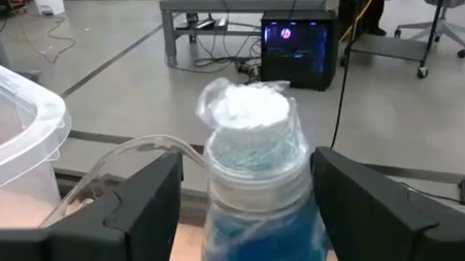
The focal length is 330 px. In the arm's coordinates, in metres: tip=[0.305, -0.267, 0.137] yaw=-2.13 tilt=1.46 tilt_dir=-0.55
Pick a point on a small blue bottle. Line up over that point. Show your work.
Small blue bottle: at (258, 186)
Going straight down, the gripper lands at: (245, 160)
Offset right in the picture ~ 0.003 m
Offset up in the picture ~ -0.014 m
Picture right, in the arm's axes = (cos(yaw), sin(yaw)) = (cos(-2.13), sin(-2.13)) = (-0.531, -0.848)
Picture up, in the arm's axes = (-sin(yaw), cos(yaw)) = (0.848, -0.531)
Move = offset right * picture right + offset up * picture up = 0.003 * (-0.531, -0.848) + (-0.014) * (0.848, -0.531) = (-0.013, 0.005) m
New position = tip + move = (0.305, -0.267) + (-0.013, 0.005) = (0.292, -0.262) m
Distance to move = sqrt((-0.013)**2 + 0.005**2) = 0.014 m
Lined up to begin with (within 0.02 m)? 0.014 < 0.02, so yes
